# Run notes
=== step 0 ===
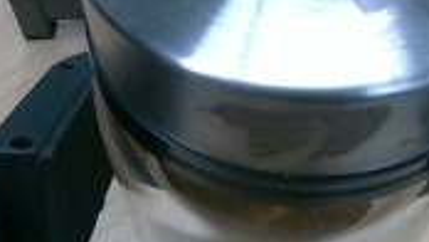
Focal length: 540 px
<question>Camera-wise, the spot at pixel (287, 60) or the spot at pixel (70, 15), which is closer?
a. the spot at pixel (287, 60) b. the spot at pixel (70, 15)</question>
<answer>a</answer>
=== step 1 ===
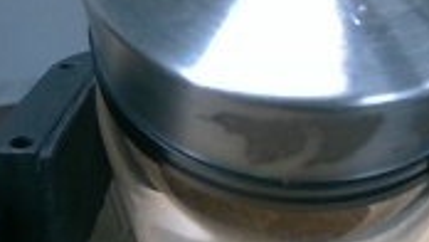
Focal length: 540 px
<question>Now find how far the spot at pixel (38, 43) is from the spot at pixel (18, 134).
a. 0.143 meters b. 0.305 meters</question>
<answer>a</answer>
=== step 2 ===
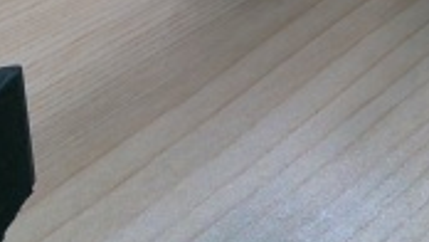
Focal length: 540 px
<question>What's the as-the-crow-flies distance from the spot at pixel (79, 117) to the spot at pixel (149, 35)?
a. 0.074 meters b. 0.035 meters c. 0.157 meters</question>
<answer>b</answer>
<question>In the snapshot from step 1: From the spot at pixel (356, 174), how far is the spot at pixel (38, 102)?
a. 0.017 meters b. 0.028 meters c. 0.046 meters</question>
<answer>c</answer>
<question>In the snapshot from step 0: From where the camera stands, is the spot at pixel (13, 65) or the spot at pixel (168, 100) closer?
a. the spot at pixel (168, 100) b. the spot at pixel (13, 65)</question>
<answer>a</answer>
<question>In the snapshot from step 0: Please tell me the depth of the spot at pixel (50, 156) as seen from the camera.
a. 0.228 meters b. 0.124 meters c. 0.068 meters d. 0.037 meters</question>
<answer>c</answer>
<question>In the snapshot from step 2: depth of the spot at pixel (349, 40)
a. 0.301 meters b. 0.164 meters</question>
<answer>b</answer>
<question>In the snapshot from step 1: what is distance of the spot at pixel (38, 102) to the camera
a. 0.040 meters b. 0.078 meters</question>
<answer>b</answer>
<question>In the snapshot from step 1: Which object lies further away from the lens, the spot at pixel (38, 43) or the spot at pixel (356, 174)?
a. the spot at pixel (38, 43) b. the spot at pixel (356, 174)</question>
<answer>a</answer>
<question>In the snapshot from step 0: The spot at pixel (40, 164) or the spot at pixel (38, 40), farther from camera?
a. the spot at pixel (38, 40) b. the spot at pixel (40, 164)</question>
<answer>a</answer>
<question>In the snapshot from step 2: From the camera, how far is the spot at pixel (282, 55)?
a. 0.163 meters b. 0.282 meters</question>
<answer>a</answer>
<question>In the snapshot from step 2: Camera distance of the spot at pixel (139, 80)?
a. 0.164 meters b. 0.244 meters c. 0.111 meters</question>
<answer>a</answer>
